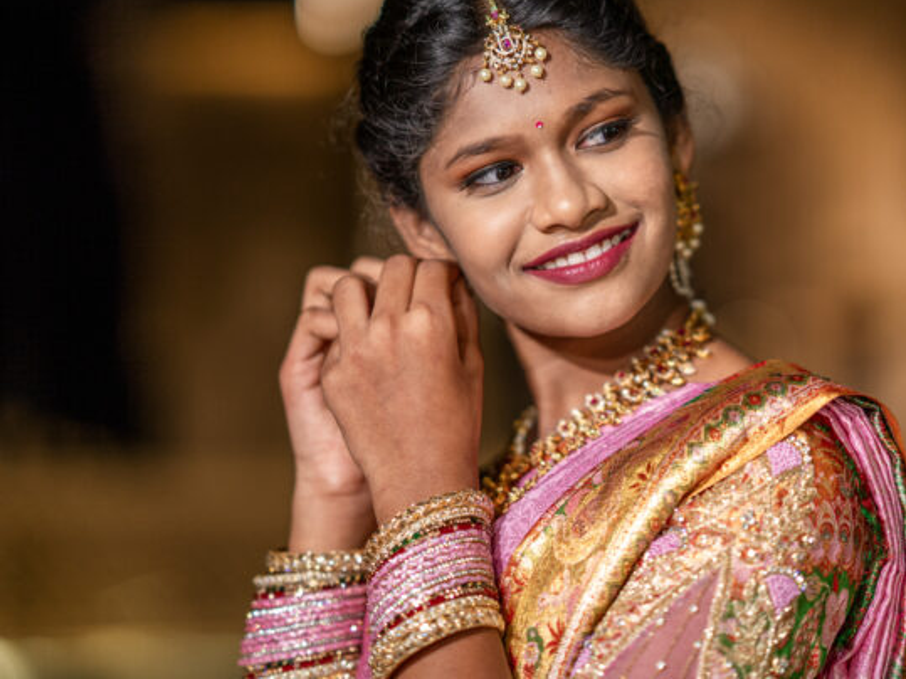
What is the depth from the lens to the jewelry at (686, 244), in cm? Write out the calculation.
Edge pixels: (688, 176), (683, 298)
True size parallel to the image plane ≈ 6.4 cm
Size in pixels = √((688 − 683)² + (298 − 176)²) = 122 px
Focal length ≈ 3050 px
Distance from the camera = focal length × true size ÷ size in pixels = 3050 × 6.4 ÷ 122 = 160.0 cm
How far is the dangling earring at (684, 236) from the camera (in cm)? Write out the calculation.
Edge pixels: (689, 178), (683, 298)
True size parallel to the image plane ≈ 6.3 cm
Size in pixels = √((689 − 683)² + (298 − 178)²) = 120 px
Distance from the camera = focal length × true size ÷ size in pixels = 3050 × 6.3 ÷ 120 = 160.1 cm
